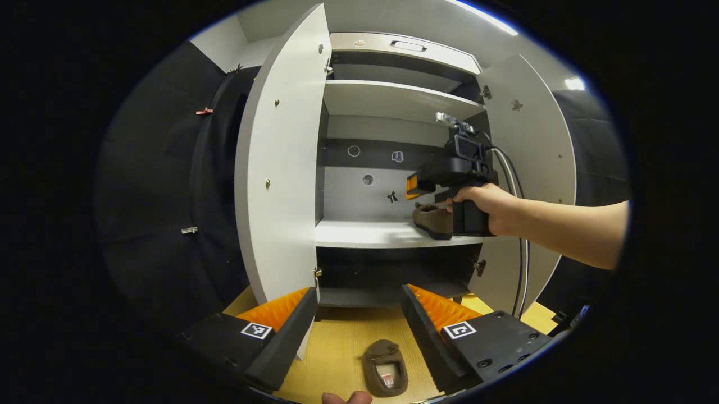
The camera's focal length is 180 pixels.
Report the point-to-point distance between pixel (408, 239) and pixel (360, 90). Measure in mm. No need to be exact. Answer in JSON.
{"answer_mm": 479}
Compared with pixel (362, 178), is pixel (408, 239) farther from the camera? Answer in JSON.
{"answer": false}
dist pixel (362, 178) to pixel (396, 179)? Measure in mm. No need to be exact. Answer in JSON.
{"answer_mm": 136}
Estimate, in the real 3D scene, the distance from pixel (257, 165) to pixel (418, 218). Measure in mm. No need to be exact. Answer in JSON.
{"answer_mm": 484}
